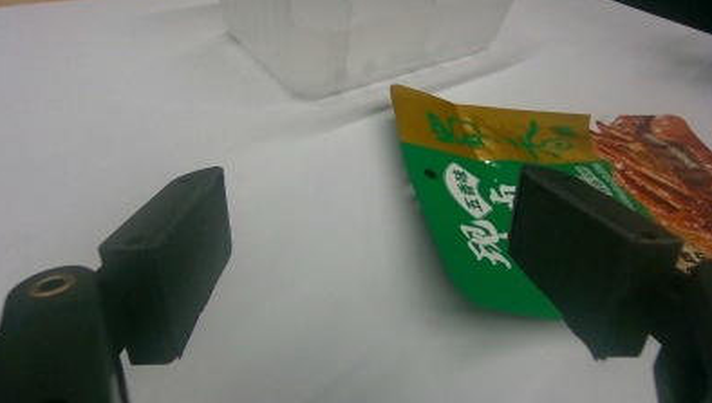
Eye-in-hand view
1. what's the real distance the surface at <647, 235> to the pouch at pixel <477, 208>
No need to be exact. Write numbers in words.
thirteen centimetres
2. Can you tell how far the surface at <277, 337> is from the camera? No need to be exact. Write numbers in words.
fifteen centimetres
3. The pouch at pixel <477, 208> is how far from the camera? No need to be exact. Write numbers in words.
twenty centimetres
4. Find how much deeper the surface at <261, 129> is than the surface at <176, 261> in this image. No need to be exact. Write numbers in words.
seventeen centimetres
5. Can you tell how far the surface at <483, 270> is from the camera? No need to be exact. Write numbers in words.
seventeen centimetres
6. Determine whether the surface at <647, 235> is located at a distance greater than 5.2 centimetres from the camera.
yes
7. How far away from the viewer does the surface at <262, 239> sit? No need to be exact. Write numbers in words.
eighteen centimetres
